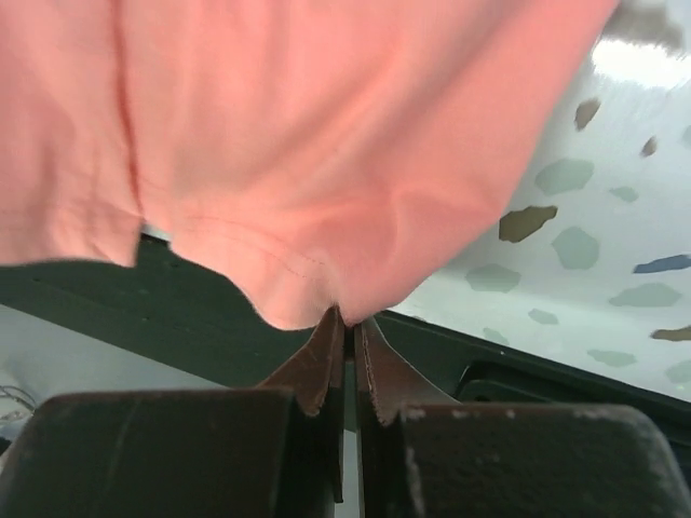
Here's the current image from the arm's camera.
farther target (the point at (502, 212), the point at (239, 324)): the point at (239, 324)
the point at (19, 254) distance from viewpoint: 19 centimeters
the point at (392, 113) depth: 12 centimeters
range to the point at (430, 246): 13 centimeters
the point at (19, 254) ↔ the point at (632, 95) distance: 24 centimeters
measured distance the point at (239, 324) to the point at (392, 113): 15 centimeters
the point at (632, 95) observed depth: 11 centimeters
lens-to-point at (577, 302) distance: 16 centimeters
